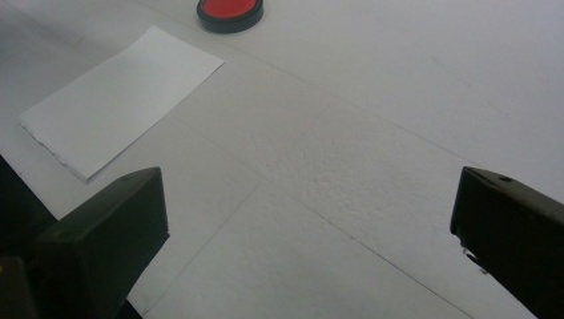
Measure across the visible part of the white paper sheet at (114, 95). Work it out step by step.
True size: about 15.0 cm
Edge pixels: (50, 150), (181, 41)
Apparent size = sqrt((181 - 50)^2 + (150 - 41)^2) = 170 px
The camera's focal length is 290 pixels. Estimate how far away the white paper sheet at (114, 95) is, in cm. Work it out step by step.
Depth = focal length * true size / apparent size = 290 * 15.0 / 170 = 25.6 cm
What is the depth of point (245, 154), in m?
0.21
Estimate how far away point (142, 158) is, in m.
0.22
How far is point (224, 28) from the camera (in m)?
0.28
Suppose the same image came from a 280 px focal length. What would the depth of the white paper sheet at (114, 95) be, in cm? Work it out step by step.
Depth = focal length * true size / apparent size = 280 * 15.0 / 170 = 24.7 cm
